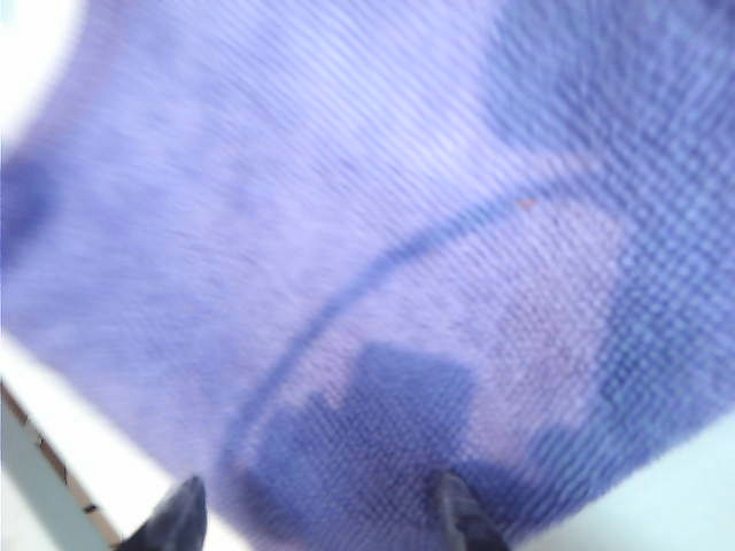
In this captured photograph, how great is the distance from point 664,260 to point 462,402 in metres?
0.046

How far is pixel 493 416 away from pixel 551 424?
0.011 m

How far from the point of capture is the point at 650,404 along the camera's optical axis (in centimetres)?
9.4

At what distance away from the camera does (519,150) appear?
0.092 metres

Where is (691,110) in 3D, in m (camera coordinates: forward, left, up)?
(0.079, -0.048, 0.025)

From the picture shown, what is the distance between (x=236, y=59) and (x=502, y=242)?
0.071m

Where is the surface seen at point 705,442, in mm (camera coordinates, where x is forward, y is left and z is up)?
(94, -59, -30)

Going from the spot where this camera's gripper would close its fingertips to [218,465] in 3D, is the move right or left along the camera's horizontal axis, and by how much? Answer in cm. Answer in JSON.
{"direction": "left", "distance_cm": 3.4}

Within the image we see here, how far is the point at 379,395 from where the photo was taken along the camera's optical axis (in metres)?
0.117

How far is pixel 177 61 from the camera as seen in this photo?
12.3 cm

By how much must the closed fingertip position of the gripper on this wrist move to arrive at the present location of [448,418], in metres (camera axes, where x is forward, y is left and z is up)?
(0.013, -0.024, 0.007)

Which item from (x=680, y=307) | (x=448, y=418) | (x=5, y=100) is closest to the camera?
(x=680, y=307)

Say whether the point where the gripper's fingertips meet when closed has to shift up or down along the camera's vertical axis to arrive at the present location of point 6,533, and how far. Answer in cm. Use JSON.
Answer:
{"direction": "down", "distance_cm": 9.6}

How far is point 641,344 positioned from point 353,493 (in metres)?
0.073

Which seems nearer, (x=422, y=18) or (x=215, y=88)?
(x=422, y=18)

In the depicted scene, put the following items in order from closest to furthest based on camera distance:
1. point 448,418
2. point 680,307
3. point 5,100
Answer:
point 680,307
point 448,418
point 5,100

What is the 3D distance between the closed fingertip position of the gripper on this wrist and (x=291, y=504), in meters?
0.047

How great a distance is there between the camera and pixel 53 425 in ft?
0.699

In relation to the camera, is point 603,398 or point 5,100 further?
point 5,100

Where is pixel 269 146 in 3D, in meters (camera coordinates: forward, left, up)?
(0.117, 0.023, 0.029)

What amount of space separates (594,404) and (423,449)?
0.037 m

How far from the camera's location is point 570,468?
0.101 meters

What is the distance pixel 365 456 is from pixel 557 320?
0.055 meters

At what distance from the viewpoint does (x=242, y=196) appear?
12.4cm

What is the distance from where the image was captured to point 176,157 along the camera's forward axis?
13.1cm

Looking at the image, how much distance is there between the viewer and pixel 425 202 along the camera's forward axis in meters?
0.102

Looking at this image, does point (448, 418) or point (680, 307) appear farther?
point (448, 418)
